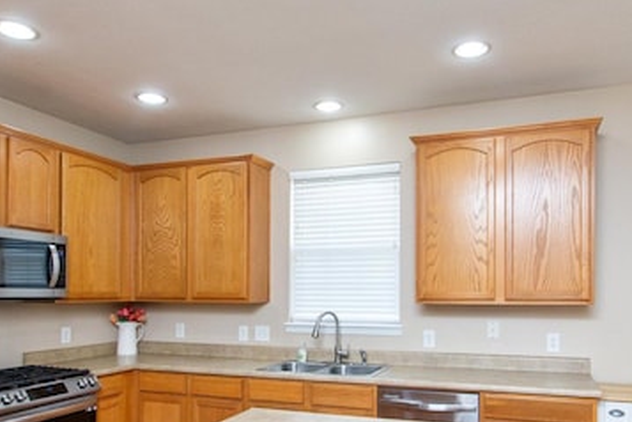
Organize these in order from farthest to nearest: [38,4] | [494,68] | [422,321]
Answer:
[422,321]
[494,68]
[38,4]

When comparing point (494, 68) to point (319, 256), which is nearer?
point (494, 68)

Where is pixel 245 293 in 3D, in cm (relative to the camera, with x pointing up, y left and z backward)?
(-61, 51, -388)

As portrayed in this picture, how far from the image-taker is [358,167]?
13.1 feet

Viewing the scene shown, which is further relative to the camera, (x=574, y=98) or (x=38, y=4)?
(x=574, y=98)

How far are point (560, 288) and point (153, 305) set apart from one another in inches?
126

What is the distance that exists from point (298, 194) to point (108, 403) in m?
2.00

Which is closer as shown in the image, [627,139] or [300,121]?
[627,139]

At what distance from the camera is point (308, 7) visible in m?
2.45

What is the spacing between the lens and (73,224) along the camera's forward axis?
12.2 ft

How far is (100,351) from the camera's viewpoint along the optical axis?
425 cm

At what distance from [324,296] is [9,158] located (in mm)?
2227

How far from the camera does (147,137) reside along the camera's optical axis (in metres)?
4.61

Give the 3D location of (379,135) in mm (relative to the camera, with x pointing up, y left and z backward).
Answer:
(537, -471, -3938)

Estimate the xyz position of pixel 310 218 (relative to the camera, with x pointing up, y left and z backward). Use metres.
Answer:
(-0.07, 0.03, -4.14)

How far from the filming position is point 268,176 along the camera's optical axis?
4.23 meters

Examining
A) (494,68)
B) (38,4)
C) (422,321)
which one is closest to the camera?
(38,4)

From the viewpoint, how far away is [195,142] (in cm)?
459

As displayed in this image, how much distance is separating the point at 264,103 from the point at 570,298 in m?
2.32

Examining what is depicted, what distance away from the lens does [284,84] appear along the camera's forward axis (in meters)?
3.37

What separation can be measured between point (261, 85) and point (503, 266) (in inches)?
73.0

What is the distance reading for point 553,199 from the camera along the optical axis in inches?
123

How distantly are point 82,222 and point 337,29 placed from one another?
2280 millimetres
